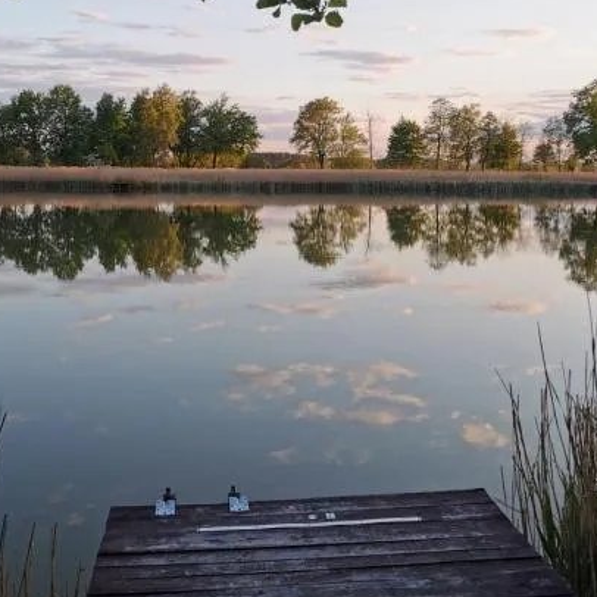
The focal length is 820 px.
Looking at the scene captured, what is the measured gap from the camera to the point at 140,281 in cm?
1109

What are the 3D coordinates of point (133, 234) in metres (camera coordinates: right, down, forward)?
(-3.37, -1.31, 16.69)

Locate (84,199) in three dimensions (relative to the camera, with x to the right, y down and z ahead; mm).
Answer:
(-7763, -3614, 29650)

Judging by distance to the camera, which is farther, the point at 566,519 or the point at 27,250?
the point at 27,250

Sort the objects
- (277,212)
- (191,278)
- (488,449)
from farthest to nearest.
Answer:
(277,212), (191,278), (488,449)

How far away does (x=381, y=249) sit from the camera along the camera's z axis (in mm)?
15235

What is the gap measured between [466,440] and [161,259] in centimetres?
885

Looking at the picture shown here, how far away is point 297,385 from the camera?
247 inches

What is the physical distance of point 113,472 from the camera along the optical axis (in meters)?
4.50

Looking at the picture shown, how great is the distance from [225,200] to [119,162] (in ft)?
71.3

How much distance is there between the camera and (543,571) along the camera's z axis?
2927 mm

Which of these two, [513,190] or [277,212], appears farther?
[513,190]

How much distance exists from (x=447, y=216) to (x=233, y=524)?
2057cm

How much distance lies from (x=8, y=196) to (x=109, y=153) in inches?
707

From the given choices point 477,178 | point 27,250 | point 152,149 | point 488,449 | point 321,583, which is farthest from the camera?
point 152,149

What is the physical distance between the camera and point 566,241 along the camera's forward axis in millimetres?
16080

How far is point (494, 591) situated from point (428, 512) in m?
0.73

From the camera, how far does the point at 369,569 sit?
2.96 meters

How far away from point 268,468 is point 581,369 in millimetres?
3151

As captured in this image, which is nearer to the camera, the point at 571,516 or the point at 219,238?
the point at 571,516

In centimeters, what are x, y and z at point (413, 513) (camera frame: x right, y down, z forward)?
(48, 90, 349)

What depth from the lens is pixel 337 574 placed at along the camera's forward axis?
9.58ft

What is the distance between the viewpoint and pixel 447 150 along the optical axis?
51.6 m
